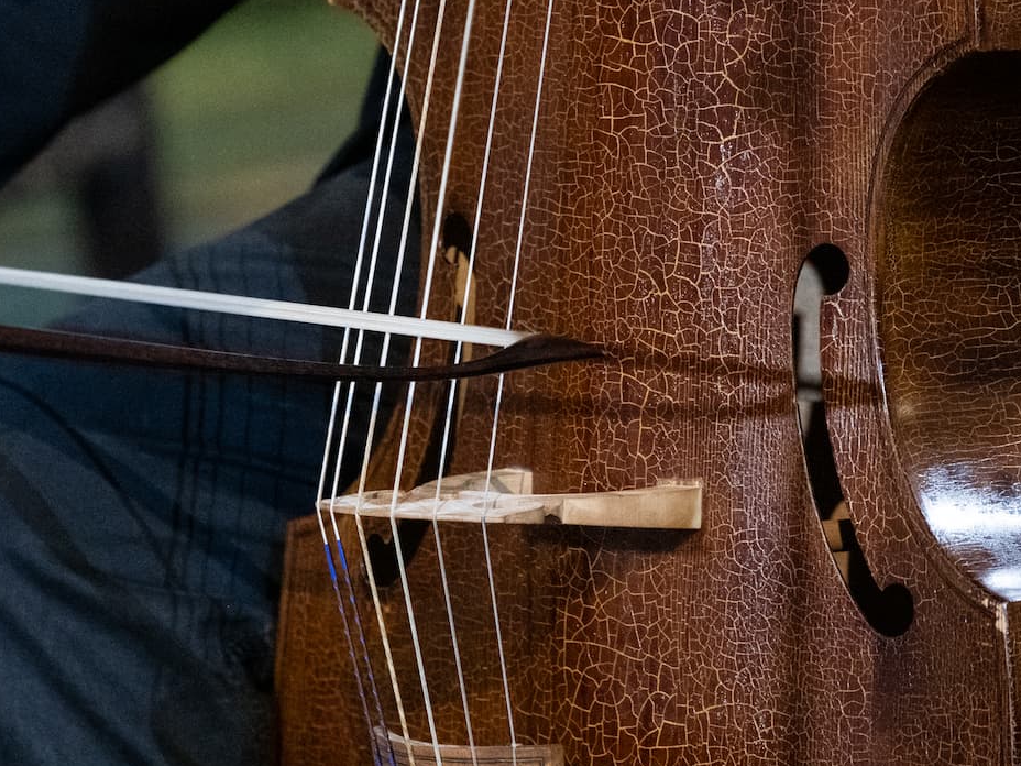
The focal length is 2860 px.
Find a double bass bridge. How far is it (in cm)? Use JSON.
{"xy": [527, 503], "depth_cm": 95.9}
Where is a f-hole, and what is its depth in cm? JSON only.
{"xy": [821, 450], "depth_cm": 100.9}
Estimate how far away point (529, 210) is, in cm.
100.7
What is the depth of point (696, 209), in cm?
96.7
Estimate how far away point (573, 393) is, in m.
0.982
